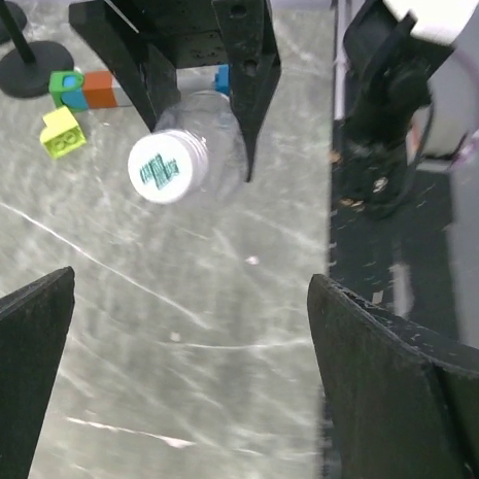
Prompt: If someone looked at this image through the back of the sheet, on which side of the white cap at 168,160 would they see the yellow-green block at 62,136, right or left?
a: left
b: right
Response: b

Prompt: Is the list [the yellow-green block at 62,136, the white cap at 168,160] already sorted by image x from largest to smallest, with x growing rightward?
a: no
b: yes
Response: a

